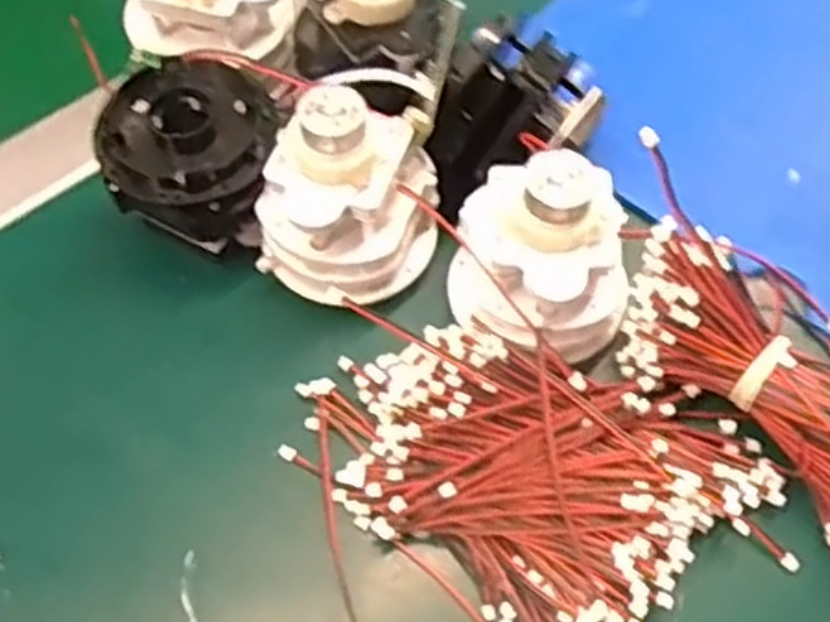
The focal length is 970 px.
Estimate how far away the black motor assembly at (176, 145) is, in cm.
39.1
